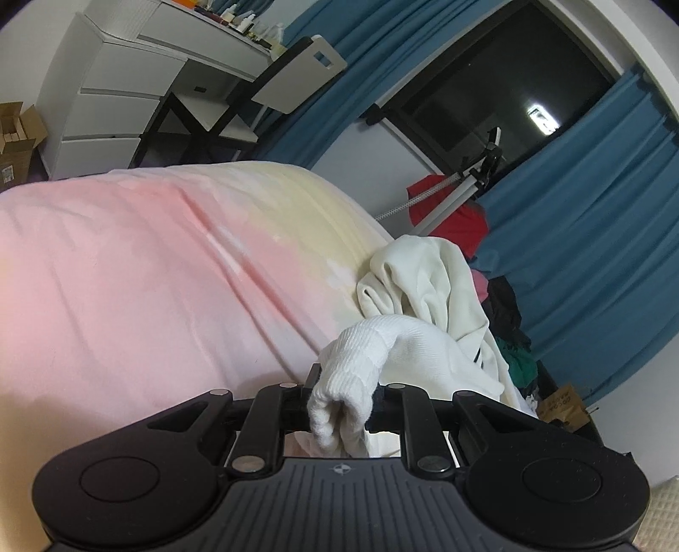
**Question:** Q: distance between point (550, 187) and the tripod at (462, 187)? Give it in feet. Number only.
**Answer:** 2.4

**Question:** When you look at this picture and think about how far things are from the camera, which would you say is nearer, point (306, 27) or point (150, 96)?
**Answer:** point (150, 96)

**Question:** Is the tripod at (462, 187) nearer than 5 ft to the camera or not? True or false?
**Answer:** True.

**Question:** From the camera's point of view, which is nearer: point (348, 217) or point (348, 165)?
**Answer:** point (348, 217)

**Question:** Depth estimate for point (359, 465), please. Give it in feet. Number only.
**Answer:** 0.2

